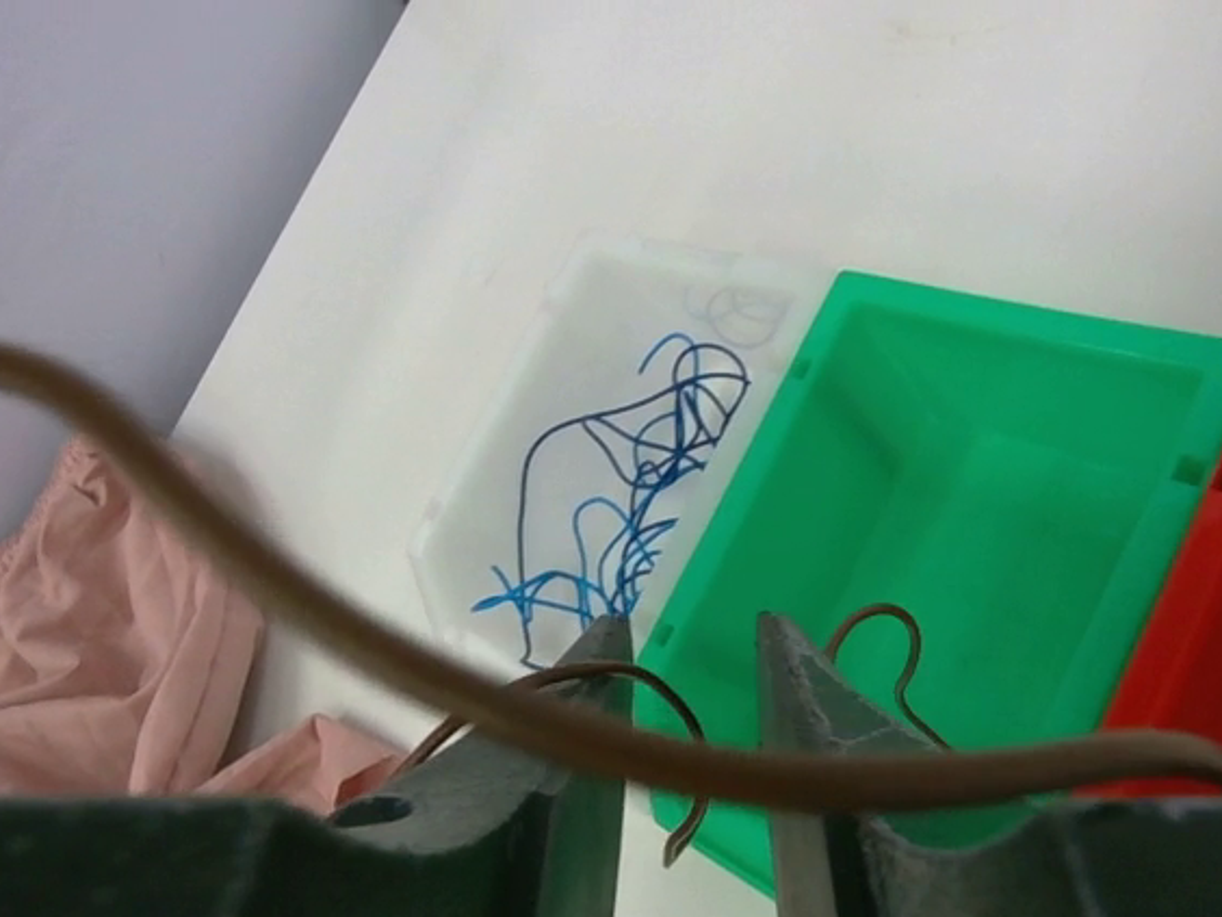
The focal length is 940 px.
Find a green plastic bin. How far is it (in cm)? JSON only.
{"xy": [982, 456], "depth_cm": 32.3}
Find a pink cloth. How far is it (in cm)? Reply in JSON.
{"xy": [107, 629], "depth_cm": 54.4}
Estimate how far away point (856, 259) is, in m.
0.389
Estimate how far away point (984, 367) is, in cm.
27.6
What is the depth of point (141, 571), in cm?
54.3
